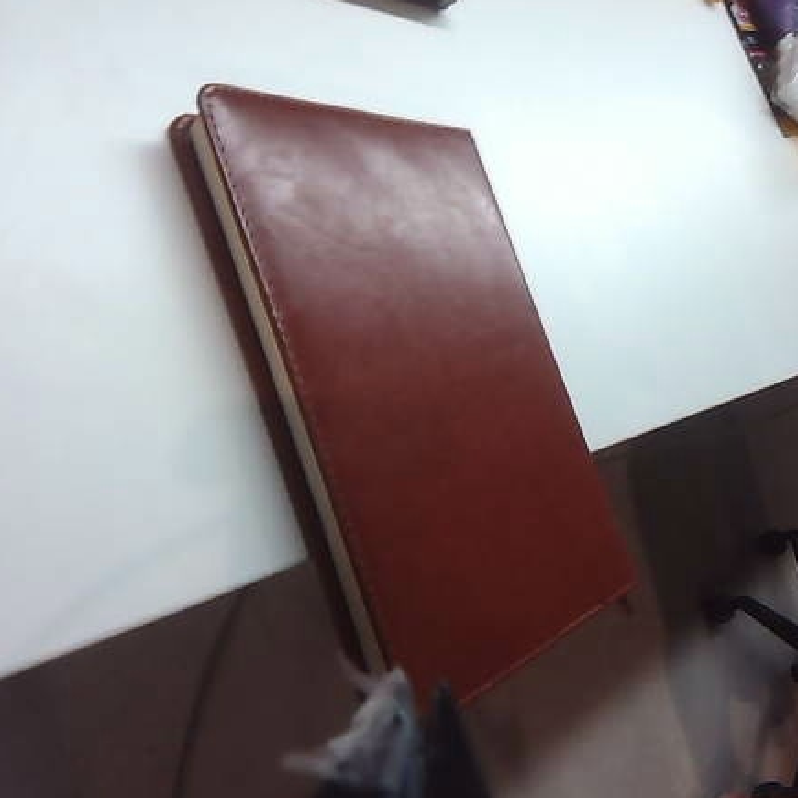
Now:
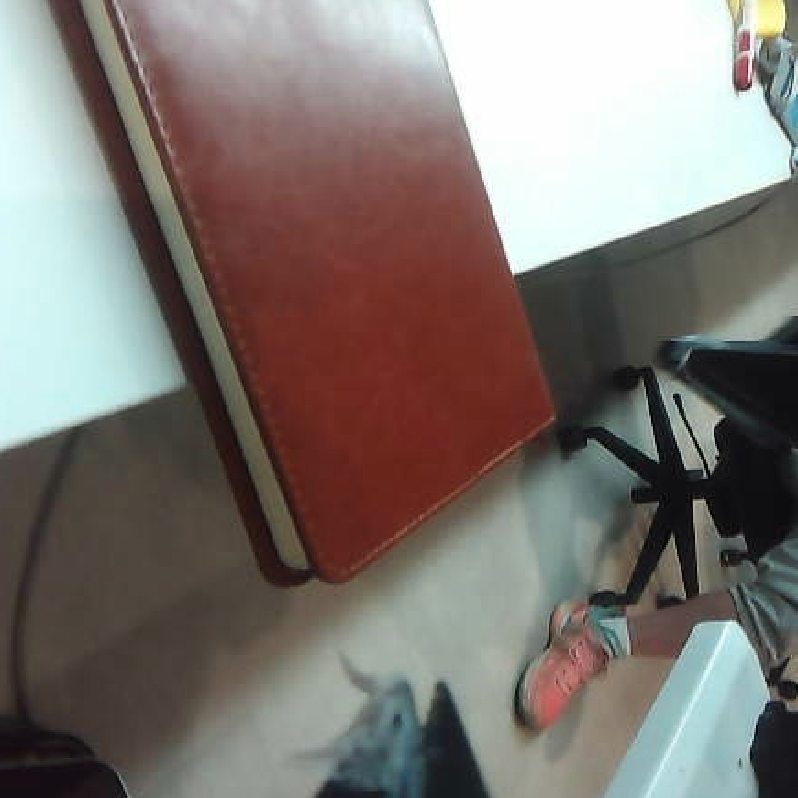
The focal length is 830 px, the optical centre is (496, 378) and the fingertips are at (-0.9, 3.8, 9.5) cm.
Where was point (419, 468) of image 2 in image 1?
[500, 627]
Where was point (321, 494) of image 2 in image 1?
[411, 647]
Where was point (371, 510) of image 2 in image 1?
[457, 666]
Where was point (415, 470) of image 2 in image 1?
[497, 629]
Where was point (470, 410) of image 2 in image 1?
[550, 574]
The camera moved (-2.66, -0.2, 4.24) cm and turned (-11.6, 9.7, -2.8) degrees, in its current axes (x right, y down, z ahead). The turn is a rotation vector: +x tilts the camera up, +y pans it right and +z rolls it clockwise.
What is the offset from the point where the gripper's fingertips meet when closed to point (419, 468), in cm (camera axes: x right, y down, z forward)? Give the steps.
In image 1: (500, 627)
Lens distortion: small
Corrected for the turn = (500, 627) rotated by (11.6, -9.7, 2.8) degrees = (353, 451)
Parallax in x = 353 - 419 = -66 px
Pixels from centre = 353 - 496 = -143 px
Depth = (focal length · move right - pixels from centre · move ahead) / parallax = (830 · (-2.66) - (-143) · 4.24) / (-66) = (-2207.8 - (-606.32)) / (-66) = -1601.48 / (-66) = 24.3 cm
Right of the camera = (x - centre x) · depth / focal length = (419 - 496) · 24.3 / 830 = -2.3 cm
Down from the camera = (y - centre y) · depth / focal length = (468 - 378) · 24.3 / 830 = 2.6 cm
Offset = (right, down, depth) - fingertips = (-2.3, 2.6, 24.3) - (-0.9, 3.8, 9.5) = (-1.4, -1.2, 14.8) cm
Between the fingers? no
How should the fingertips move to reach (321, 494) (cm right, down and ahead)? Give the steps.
In image 1: (411, 647)
Lens distortion: small
Corrected for the turn = (411, 647) rotated by (11.6, -9.7, 2.8) degrees = (263, 468)
Parallax in x = 263 - 321 = -58 px
Pixels from centre = 263 - 496 = -233 px
Depth = (focal length · move right - pixels from centre · move ahead) / parallax = (830 · (-2.66) - (-233) · 4.24) / (-58) = (-2207.8 - (-987.92)) / (-58) = -1219.88 / (-58) = 21.0 cm
Right of the camera = (x - centre x) · depth / focal length = (321 - 496) · 21.0 / 830 = -4.4 cm
Down from the camera = (y - centre y) · depth / focal length = (494 - 378) · 21.0 / 830 = 2.9 cm
Offset = (right, down, depth) - fingertips = (-4.4, 2.9, 21.0) - (-0.9, 3.8, 9.5) = (-3.5, -0.9, 11.5) cm
Between the fingers? no
